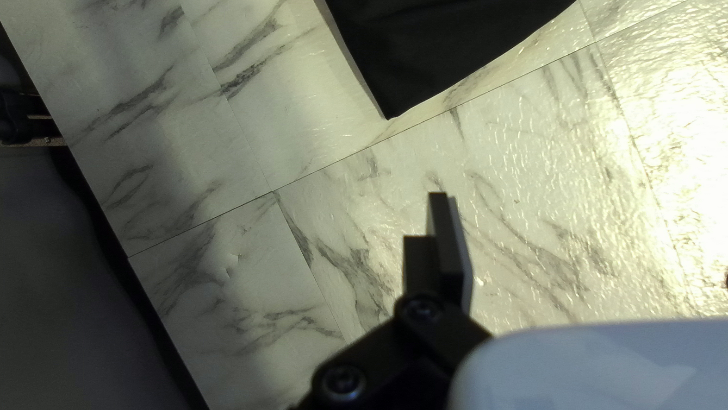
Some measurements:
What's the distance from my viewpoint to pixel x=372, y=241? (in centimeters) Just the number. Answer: 46.0
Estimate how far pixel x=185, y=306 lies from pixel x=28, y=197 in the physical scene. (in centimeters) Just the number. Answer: 16.2
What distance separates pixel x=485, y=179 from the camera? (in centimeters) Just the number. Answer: 44.3
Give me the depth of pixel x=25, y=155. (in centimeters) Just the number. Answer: 47.0
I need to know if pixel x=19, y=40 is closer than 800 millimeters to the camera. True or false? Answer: true
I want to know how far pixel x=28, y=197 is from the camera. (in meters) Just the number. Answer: 0.451
